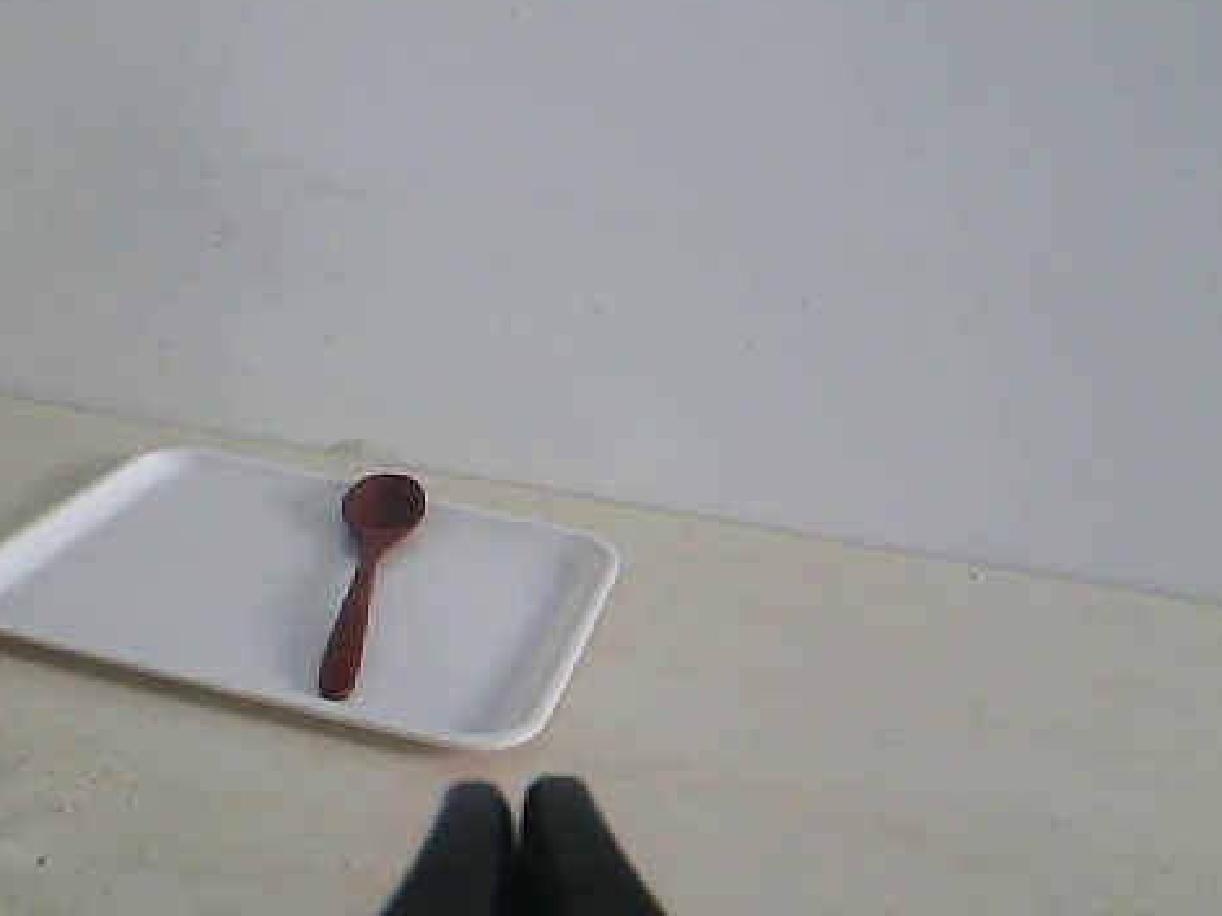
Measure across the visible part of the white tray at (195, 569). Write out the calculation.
Actual size ≈ 26.2 cm
Edges: (25, 528), (579, 654)
Size in pixels = √((579 - 25)² + (654 - 528)²) = 568 px
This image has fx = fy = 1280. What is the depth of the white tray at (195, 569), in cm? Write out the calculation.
Depth = focal length × actual size / size in pixels = 1280 × 26.2 / 568 = 59.0 cm
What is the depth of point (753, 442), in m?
0.678
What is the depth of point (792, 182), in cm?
61.2
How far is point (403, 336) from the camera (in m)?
0.693
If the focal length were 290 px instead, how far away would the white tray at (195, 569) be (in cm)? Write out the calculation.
Depth = focal length × actual size / size in pixels = 290 × 26.2 / 568 = 13.4 cm
